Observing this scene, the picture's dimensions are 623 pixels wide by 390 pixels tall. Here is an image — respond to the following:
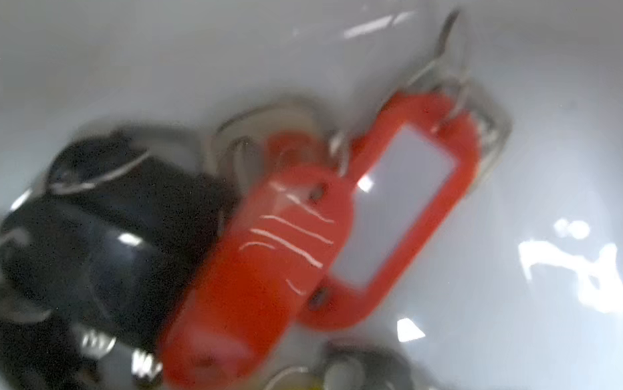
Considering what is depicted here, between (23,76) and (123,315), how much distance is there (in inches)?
1.88

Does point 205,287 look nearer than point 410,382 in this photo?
Yes

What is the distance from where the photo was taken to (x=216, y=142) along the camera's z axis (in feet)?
0.28

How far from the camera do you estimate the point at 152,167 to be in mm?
81

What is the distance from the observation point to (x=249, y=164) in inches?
3.41

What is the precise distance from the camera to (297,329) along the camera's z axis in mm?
94

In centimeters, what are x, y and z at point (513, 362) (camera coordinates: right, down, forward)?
(4.3, 3.4, 10.4)

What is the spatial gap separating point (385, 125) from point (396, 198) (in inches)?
0.49

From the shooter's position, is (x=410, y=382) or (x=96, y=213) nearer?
(x=96, y=213)

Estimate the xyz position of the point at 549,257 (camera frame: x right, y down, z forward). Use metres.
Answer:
(0.048, 0.012, 0.099)

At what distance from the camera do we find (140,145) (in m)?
0.09

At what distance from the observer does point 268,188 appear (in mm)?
78

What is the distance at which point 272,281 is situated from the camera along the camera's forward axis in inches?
3.12

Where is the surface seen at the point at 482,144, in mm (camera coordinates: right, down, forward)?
(32, -9, 92)

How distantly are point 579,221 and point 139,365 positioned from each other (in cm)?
9.3

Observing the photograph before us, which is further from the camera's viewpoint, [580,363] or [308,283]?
[580,363]

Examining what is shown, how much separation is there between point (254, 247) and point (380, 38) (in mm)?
44

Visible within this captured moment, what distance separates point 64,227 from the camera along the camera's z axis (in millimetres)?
76

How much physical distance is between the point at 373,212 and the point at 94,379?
65mm

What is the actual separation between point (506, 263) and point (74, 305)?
0.09 m

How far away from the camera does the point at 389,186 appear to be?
0.08m
